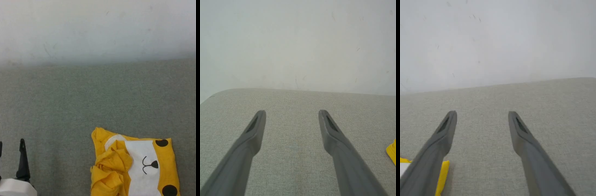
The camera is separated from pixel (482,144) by 258 millimeters.
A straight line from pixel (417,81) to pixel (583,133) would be 650 millimeters long.
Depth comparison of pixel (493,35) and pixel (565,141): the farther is pixel (493,35).
